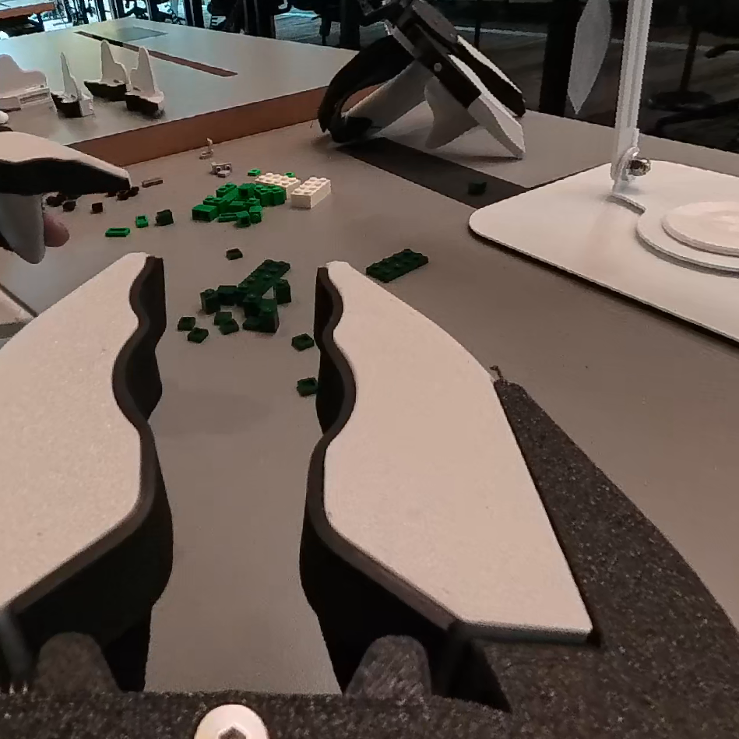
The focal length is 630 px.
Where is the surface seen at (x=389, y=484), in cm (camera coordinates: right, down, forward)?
(0.1, 1.3, 8.0)

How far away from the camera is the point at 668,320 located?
0.31 metres

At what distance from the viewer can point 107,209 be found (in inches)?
17.30

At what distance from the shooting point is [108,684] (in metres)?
0.06

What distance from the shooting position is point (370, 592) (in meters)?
0.07

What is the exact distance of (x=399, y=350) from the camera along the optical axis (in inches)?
4.03

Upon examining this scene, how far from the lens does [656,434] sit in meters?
0.25

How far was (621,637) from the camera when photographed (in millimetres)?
71

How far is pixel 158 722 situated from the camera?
0.05m

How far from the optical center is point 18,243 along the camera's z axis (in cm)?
24.6
